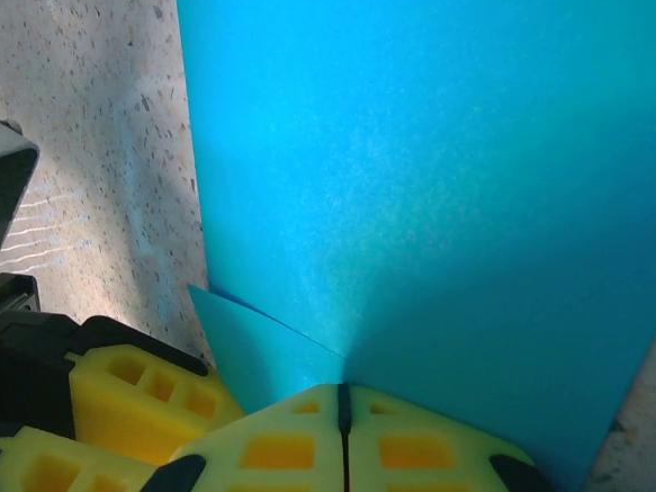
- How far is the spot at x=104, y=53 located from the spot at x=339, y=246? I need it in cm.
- 10.8 cm
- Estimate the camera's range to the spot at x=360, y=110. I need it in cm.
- 6.9 cm
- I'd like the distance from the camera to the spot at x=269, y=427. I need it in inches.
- 2.8 in
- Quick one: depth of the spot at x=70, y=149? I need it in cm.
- 18.8 cm
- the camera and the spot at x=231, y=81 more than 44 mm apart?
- yes
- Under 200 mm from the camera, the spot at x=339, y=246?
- yes
